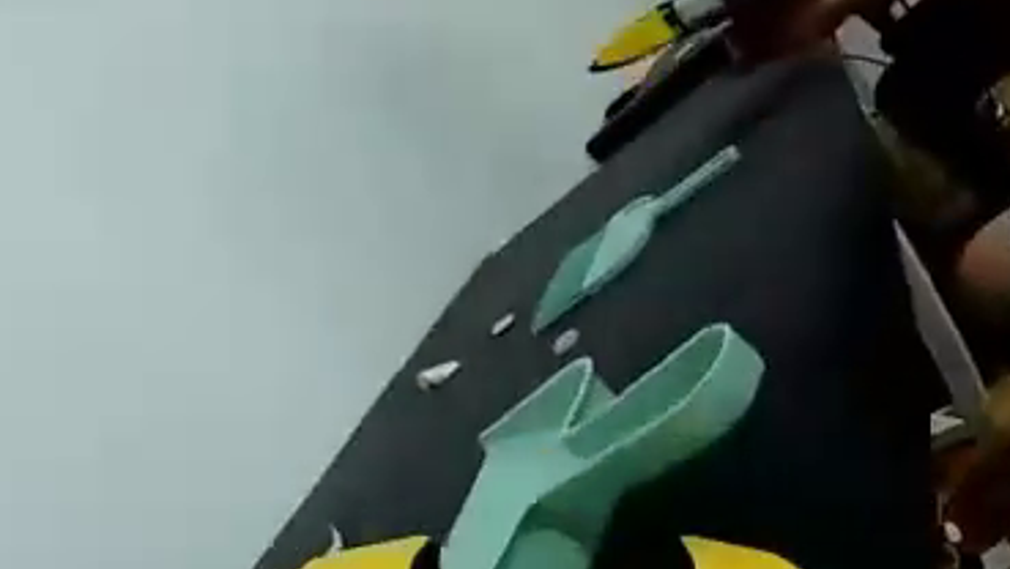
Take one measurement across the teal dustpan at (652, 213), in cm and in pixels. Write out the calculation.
Real size ≈ 20.0 cm
Endpoints: (535, 314), (732, 145)
Size in the image = √((732 − 535)² + (314 − 145)²) = 260 px
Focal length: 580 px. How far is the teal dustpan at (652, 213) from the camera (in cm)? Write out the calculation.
Distance = focal length × real size / size in the image = 580 × 20.0 / 260 = 44.6 cm
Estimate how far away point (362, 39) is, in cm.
109.3
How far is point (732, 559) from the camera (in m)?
0.097
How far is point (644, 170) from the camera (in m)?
0.583
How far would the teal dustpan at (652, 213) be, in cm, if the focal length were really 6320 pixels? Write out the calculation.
Distance = focal length × real size / size in the image = 6320 × 20.0 / 260 = 486.2 cm
